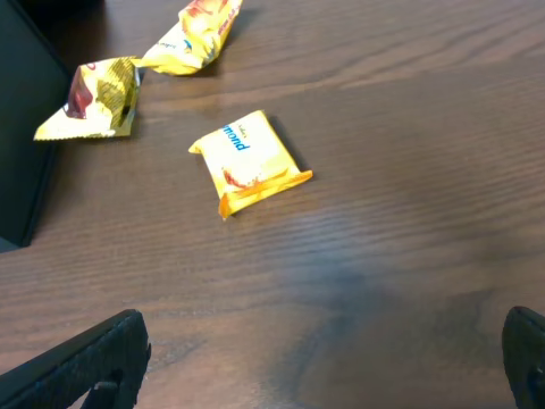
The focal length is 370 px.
Input: Could a small leftward step, from the camera's view, help line the gripper up with the yellow snack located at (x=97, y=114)?
A. yes
B. no
Output: A
Input: Of the yellow snack or the yellow Le-mond packet located at (x=250, y=163), which would a left-moving sweep hit last?
A. the yellow snack
B. the yellow Le-mond packet
Output: A
